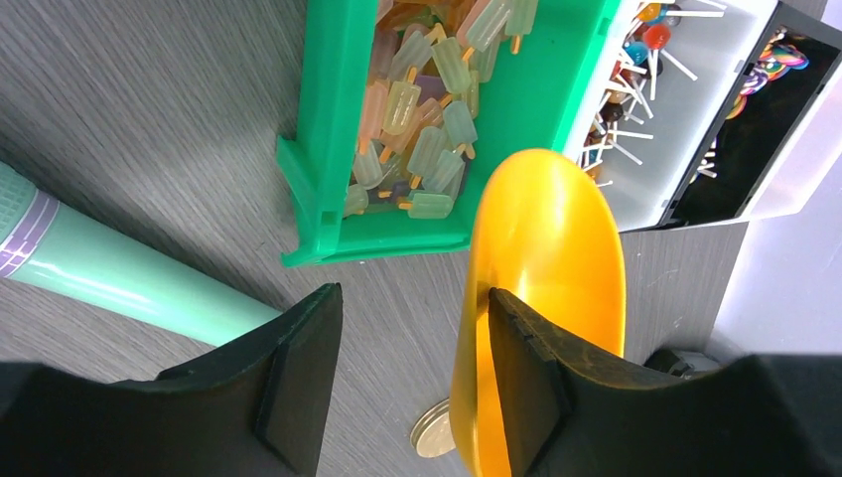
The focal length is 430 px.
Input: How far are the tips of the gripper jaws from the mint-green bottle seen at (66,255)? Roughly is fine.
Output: Estimated at 14 centimeters.
